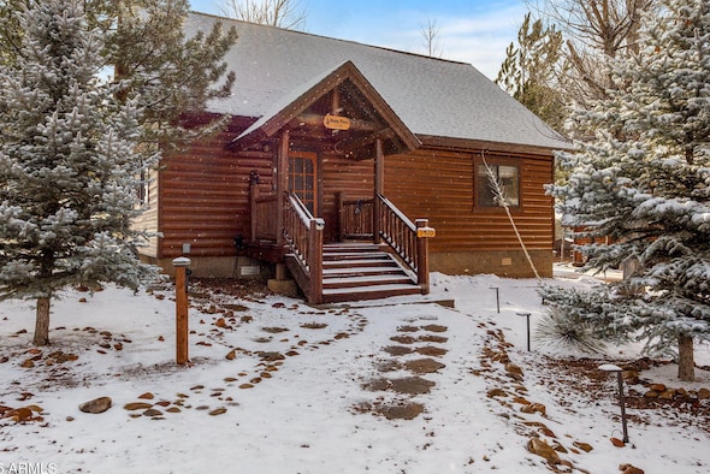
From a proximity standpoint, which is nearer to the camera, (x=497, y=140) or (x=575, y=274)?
(x=497, y=140)

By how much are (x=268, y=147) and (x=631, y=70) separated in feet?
21.6

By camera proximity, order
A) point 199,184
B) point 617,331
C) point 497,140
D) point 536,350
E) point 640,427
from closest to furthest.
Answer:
point 640,427 < point 617,331 < point 536,350 < point 199,184 < point 497,140

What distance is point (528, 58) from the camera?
2198 centimetres

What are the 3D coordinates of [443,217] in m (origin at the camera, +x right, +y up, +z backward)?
(2.44, 0.55, -12.14)

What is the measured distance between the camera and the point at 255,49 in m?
12.2

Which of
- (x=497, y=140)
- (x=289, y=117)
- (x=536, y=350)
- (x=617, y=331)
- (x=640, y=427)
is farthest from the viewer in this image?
(x=497, y=140)

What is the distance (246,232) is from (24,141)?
541 cm

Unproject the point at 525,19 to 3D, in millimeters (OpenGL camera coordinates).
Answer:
(8432, 10763, -21738)

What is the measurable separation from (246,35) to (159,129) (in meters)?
7.11

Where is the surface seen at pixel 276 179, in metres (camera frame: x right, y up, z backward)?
(-1.44, 1.04, -8.00)

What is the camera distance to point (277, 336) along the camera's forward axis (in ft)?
18.2

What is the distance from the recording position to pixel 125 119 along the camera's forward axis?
176 inches

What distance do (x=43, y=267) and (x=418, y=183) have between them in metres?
9.03

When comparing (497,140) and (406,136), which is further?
(497,140)

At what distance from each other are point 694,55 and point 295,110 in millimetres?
5370

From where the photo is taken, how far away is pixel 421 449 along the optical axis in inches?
109

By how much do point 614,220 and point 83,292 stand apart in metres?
7.24

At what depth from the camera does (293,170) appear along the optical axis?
10.1 m

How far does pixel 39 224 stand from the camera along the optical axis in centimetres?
418

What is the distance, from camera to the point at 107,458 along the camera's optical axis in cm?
247

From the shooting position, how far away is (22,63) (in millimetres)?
4320

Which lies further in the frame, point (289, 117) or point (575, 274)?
point (575, 274)
